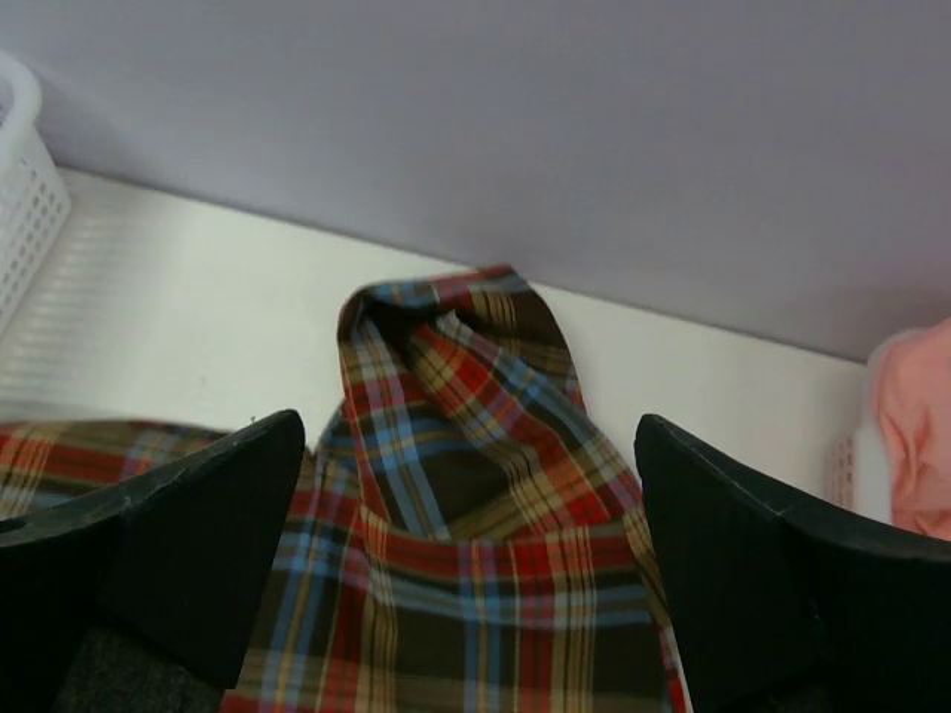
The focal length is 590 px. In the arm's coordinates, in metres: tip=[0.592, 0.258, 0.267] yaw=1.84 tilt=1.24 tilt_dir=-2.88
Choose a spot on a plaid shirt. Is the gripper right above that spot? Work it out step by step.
Plaid shirt: pixel (464, 563)
Going straight down, the gripper lands at: (473, 508)
Offset right in the picture ≈ -0.005 m
Offset up in the picture ≈ -0.029 m
Picture right, in the arm's axes = (cos(yaw), sin(yaw)) = (cos(1.84), sin(1.84)) = (-0.266, 0.964)
Picture up, in the arm's axes = (-sin(yaw), cos(yaw)) = (-0.964, -0.266)
Move = offset right * picture right + offset up * picture up = -0.005 * (-0.266, 0.964) + (-0.029) * (-0.964, -0.266) = (0.029, 0.003) m
Target = tip + move = (0.592, 0.258) + (0.029, 0.003) = (0.621, 0.261) m
Distance to move = sqrt(0.029^2 + 0.003^2) = 0.029 m
Lined up (within 0.02 m)? 0.029 >= 0.02, so no
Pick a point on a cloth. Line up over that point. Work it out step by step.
Cloth: pixel (913, 378)
Going straight down, the gripper lands at: (473, 508)
Offset right in the picture ≈ 0.212 m
Offset up in the picture ≈ 0.053 m
Picture right, in the arm's axes = (cos(yaw), sin(yaw)) = (cos(1.84), sin(1.84)) = (-0.266, 0.964)
Picture up, in the arm's axes = (-sin(yaw), cos(yaw)) = (-0.964, -0.266)
Move = offset right * picture right + offset up * picture up = 0.212 * (-0.266, 0.964) + 0.053 * (-0.964, -0.266) = (-0.107, 0.190) m
Target = tip + move = (0.592, 0.258) + (-0.107, 0.190) = (0.485, 0.448) m
Distance to move = sqrt((-0.107)^2 + 0.190^2) = 0.218 m
Lined up before moving (within 0.02 m)? 0.218 >= 0.02, so no
